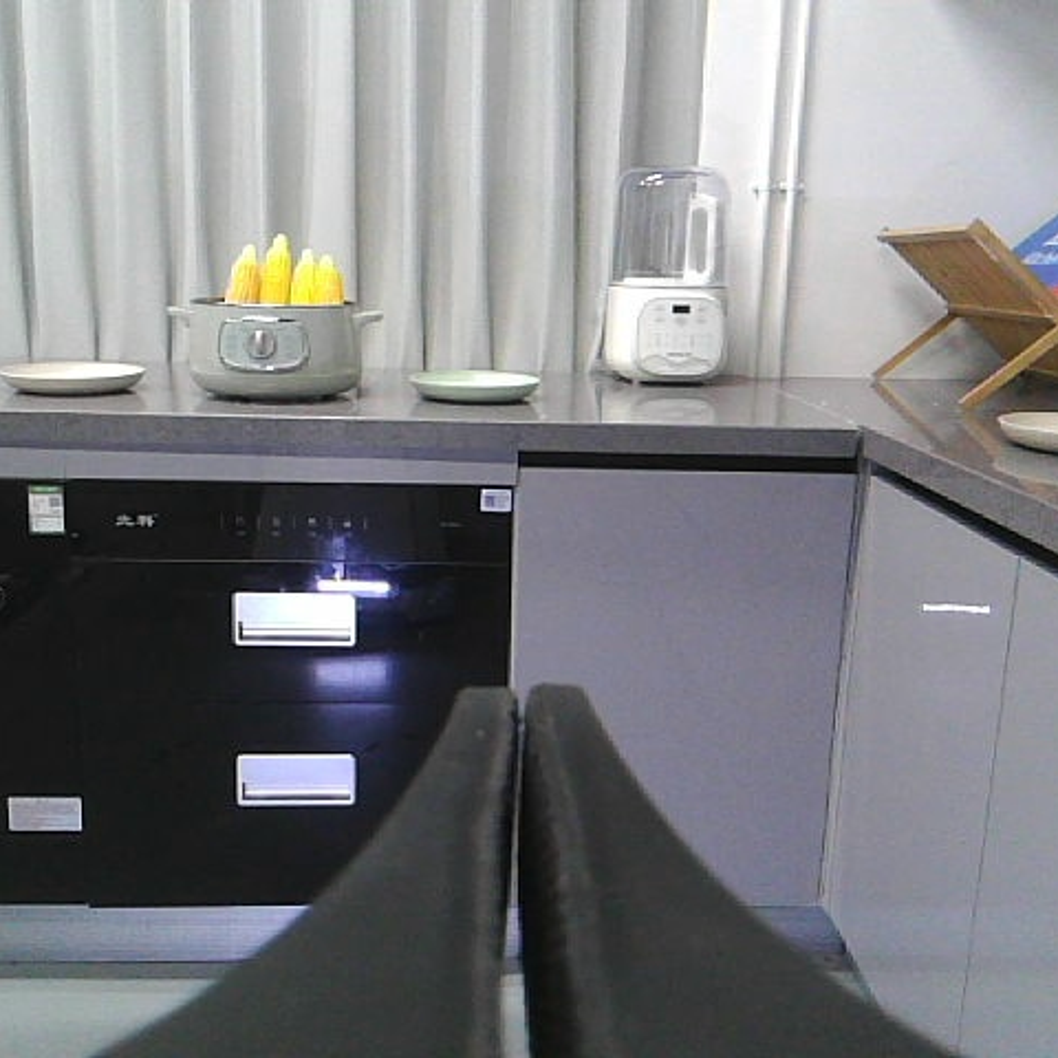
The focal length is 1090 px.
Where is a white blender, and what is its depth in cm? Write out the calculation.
Position in the image: (664, 318)
Edges: (663, 380), (667, 168)
Apparent size = sqrt((667 - 663)^2 + (380 - 168)^2) = 212 px
True size: about 36.3 cm
Depth = focal length * true size / apparent size = 1090 * 36.3 / 212 = 186.6 cm
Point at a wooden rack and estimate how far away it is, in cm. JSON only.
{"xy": [992, 292], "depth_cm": 173.3}
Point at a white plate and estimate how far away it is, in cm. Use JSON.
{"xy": [1050, 430], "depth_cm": 125.6}
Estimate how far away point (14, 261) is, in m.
1.973
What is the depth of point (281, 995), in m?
0.064
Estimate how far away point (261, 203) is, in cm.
193.6
